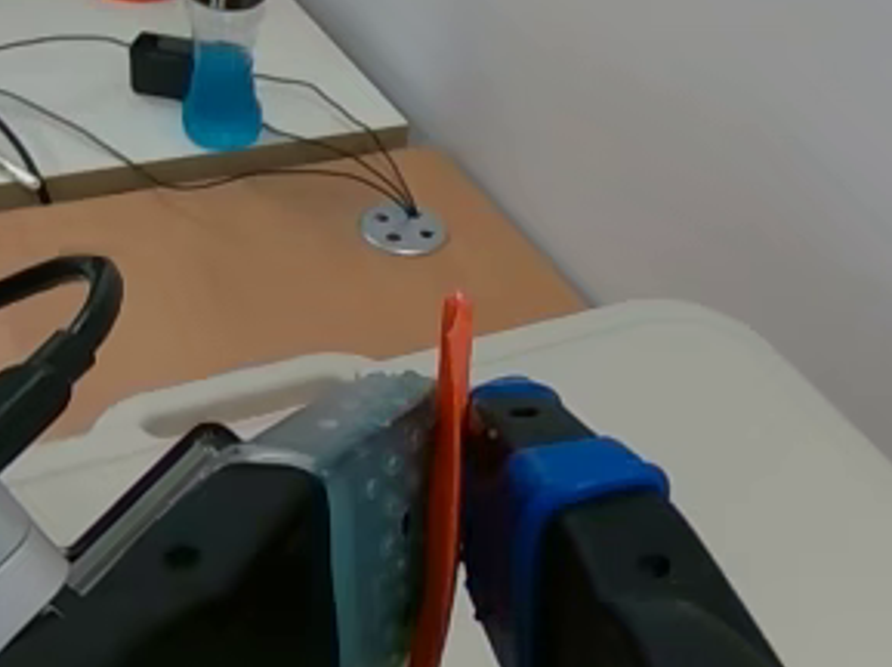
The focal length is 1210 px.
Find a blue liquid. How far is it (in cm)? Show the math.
Position in the image: (220, 109)
Opposite edges: (222, 44), (222, 149)
Span in pixels = 149 − 44 = 105 px
Actual span ≈ 9.0 cm
Distance = focal length × actual span / span in pixels = 1210 × 9.0 / 105 = 103.7 cm
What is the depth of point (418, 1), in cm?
112.6
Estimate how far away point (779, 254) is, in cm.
83.5
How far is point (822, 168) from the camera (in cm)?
78.3
